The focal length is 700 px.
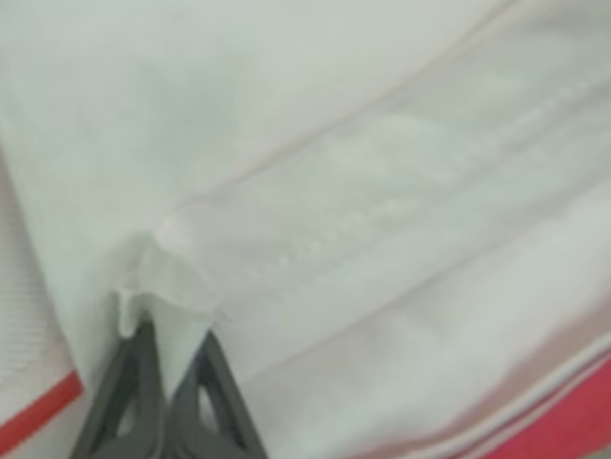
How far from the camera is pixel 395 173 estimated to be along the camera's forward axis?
0.363ft

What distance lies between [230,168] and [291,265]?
0.017 m

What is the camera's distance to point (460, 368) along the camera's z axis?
0.126 metres

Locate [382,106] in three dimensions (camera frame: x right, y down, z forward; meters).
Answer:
(0.011, -0.018, 0.110)

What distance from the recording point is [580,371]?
13.9 cm

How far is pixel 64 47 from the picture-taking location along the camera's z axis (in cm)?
9.4

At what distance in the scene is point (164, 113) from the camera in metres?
0.101

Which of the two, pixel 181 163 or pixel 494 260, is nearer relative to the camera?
pixel 181 163

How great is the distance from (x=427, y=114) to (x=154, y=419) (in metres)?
0.062

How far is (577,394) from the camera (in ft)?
0.464

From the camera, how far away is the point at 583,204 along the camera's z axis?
0.134m

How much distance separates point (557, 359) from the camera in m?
0.135

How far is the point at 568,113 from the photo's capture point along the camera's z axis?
0.123 metres

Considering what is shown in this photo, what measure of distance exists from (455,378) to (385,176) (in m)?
0.039

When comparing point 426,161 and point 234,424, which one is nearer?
point 234,424

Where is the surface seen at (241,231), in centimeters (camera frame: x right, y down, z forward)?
(-0.9, 0.0, 10.2)

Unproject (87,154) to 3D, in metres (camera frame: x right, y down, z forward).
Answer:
(-0.030, -0.011, 0.096)

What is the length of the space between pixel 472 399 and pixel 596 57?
5.9 cm
